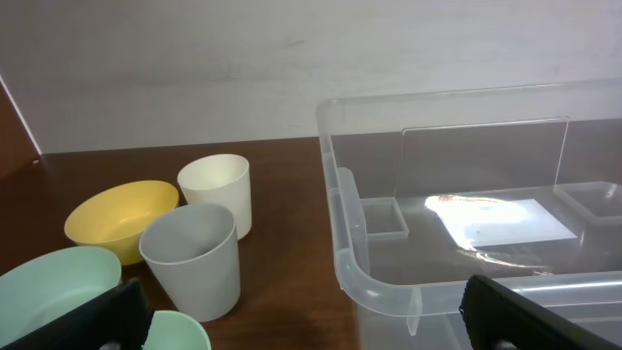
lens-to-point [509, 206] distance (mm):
392
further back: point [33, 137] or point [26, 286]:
point [33, 137]
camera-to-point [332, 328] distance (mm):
274
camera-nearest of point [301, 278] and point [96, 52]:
point [301, 278]
